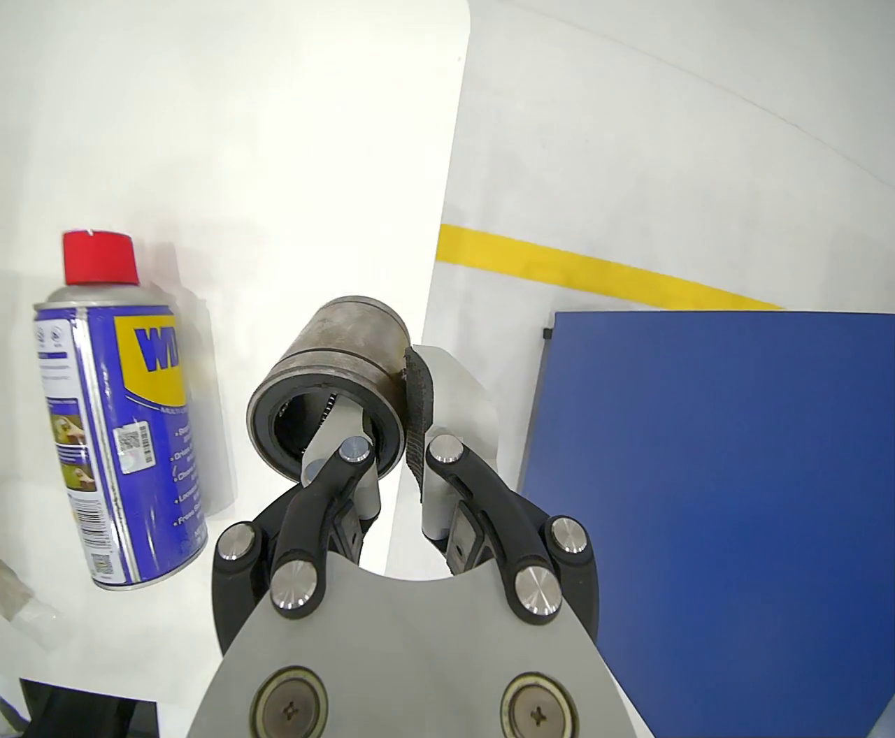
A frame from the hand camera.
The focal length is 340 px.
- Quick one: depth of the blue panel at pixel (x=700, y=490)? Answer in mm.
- It's about 459 mm away.
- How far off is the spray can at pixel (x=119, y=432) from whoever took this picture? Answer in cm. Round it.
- Maybe 16 cm.
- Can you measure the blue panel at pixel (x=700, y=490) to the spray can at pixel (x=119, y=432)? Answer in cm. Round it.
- Approximately 64 cm.
